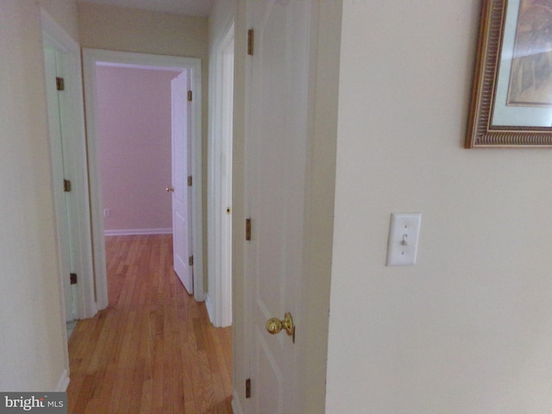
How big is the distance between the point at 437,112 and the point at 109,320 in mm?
2830

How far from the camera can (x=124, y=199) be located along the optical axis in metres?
5.11

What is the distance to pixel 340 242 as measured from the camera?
716mm

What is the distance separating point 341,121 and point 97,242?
8.77ft

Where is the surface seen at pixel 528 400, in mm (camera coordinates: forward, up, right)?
(935, -517, 674)

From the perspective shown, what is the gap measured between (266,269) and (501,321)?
710 mm

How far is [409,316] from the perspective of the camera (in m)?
0.80

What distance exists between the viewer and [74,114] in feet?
8.23

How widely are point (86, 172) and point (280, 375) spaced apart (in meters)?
2.26

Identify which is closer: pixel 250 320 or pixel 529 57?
pixel 529 57

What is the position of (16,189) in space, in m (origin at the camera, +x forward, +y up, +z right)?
(1.42, 0.07, -1.05)

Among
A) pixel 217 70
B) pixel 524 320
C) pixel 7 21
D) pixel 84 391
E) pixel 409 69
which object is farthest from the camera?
pixel 217 70

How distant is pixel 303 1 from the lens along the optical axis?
0.84 m

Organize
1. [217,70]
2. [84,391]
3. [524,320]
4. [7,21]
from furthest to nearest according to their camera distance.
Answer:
[217,70] → [84,391] → [7,21] → [524,320]

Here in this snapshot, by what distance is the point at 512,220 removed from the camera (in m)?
0.80

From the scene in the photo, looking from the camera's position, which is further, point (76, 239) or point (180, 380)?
point (76, 239)

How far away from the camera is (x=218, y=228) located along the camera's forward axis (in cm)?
247

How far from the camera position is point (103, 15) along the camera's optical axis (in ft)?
8.44

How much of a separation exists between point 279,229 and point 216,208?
1.47 meters

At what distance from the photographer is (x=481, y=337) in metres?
0.86

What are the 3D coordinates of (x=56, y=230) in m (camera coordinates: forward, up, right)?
(1.90, -0.13, -1.19)

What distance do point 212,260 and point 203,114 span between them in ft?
3.83
